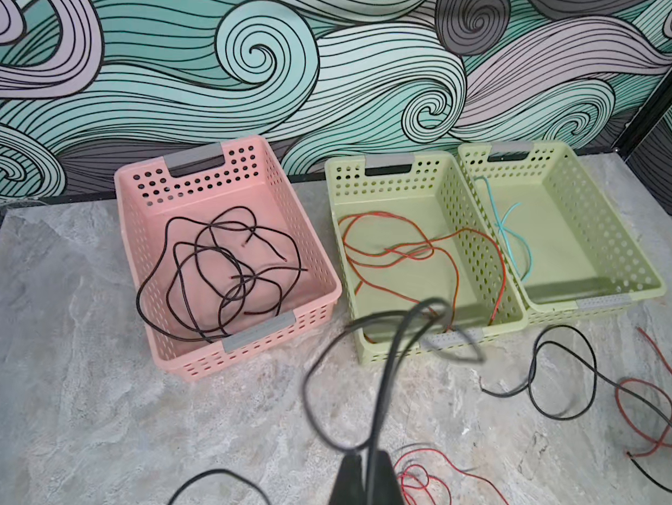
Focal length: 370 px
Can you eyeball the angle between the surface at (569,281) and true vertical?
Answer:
88°
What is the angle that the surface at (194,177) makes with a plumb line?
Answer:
9°
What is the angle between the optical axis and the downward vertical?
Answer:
36°
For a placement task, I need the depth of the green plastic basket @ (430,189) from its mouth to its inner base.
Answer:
7.8 cm
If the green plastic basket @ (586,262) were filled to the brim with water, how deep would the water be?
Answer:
8.0 cm
